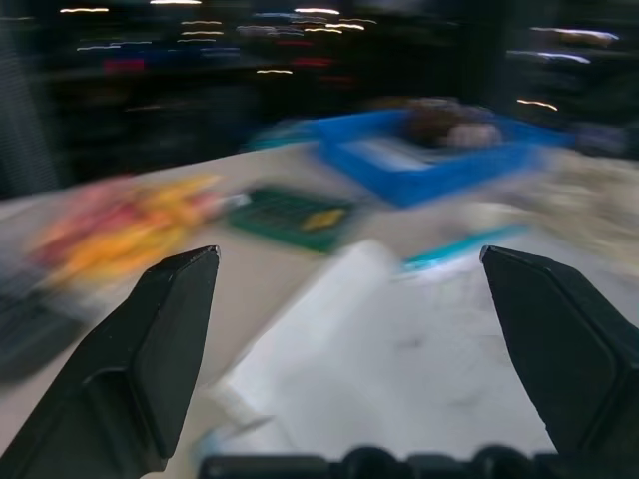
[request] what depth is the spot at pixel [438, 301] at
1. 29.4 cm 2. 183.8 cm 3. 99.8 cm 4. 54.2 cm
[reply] 1. 29.4 cm
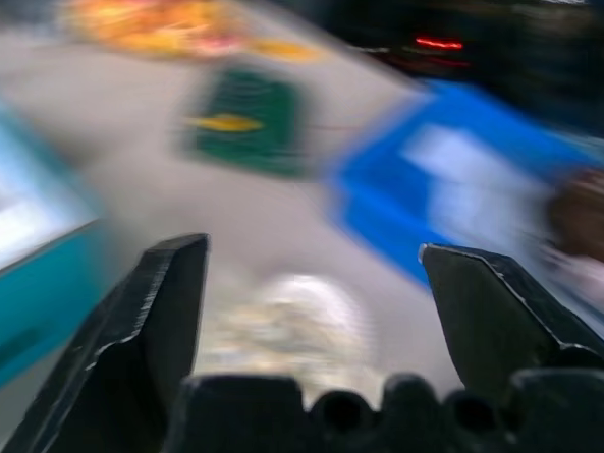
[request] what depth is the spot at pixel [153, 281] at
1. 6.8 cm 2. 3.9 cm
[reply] 1. 6.8 cm
